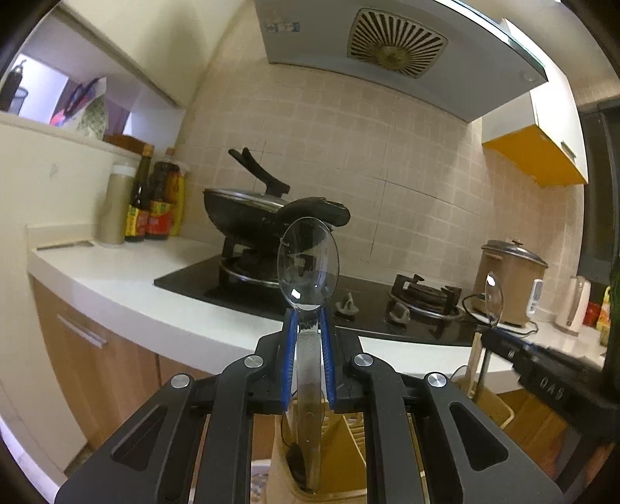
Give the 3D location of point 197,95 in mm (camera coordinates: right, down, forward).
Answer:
(-460, -657, 732)

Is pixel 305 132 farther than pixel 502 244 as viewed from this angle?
Yes

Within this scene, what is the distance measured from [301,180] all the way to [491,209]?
33.14 inches

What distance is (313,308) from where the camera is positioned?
4.64 inches

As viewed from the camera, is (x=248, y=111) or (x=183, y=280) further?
(x=248, y=111)

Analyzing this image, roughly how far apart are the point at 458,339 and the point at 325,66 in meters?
0.99

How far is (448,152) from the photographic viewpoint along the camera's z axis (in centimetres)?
78.8

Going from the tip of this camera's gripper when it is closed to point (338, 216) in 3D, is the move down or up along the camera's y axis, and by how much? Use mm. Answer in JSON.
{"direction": "up", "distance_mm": 75}

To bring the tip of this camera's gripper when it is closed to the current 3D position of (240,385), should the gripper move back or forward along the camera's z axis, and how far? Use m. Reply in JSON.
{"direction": "back", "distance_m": 0.066}

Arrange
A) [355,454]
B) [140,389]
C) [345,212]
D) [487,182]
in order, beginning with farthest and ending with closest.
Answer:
[487,182], [140,389], [345,212], [355,454]

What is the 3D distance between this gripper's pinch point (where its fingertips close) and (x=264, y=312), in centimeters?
21.8

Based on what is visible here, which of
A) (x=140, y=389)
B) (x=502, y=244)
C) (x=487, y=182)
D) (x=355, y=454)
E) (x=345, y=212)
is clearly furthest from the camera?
(x=487, y=182)

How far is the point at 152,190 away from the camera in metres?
0.59

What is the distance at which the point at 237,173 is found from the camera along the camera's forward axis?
0.79 m

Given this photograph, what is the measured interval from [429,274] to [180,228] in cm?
97.4

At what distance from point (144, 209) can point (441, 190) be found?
3.357ft

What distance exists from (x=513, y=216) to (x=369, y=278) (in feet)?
2.67

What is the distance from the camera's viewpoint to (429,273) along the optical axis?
0.85 meters

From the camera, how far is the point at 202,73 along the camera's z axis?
69.4cm

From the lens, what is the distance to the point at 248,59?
71.5 centimetres

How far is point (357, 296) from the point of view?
533mm

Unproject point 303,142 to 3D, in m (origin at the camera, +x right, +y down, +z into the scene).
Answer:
(-0.021, -0.405, 0.778)

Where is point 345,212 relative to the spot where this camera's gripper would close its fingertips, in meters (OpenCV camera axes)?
(0.035, -0.079, 0.104)

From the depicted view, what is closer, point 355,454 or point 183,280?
point 355,454

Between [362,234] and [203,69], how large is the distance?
3.114 ft

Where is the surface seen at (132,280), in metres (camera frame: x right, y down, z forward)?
(-0.284, 0.038, 0.303)

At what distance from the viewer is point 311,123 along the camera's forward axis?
768mm
